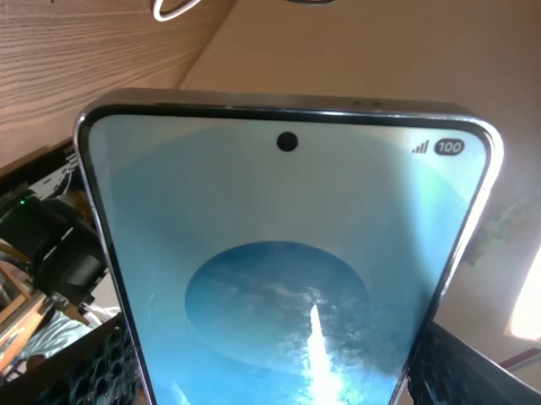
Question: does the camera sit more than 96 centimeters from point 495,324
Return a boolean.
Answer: true

